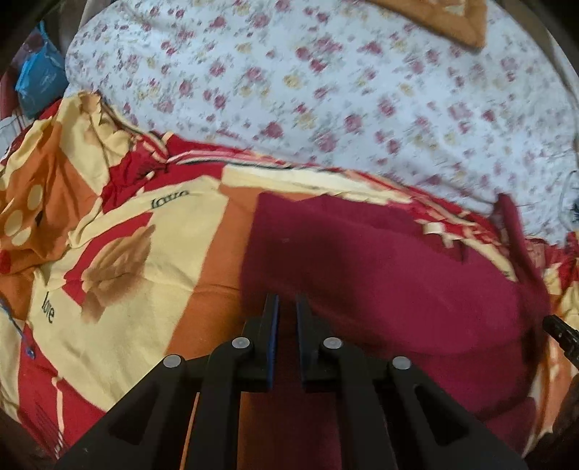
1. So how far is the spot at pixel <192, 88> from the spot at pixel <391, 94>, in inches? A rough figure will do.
12
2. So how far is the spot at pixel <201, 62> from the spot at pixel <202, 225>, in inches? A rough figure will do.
11
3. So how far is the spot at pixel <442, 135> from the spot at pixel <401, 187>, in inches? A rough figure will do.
5
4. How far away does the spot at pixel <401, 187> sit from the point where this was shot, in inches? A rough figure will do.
12
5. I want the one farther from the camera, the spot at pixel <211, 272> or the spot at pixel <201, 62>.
spot at pixel <201, 62>
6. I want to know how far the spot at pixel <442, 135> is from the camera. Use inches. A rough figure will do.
10
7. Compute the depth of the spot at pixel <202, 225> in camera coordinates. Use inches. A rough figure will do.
8
